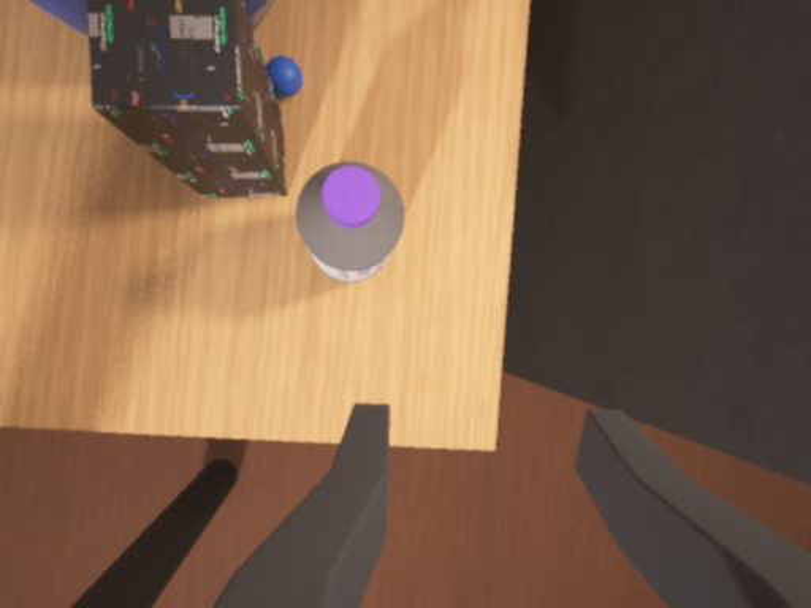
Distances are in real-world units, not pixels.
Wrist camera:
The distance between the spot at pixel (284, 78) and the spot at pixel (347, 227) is 0.186 metres.
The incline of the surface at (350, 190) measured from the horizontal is 0 deg.
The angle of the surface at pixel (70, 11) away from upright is 5 deg.
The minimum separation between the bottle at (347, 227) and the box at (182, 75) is 0.032 metres.
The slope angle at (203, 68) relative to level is 0 deg.
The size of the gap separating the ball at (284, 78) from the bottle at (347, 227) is 0.096 metres.
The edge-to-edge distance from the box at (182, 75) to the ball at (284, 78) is 0.012 metres.
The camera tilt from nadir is 8 deg.
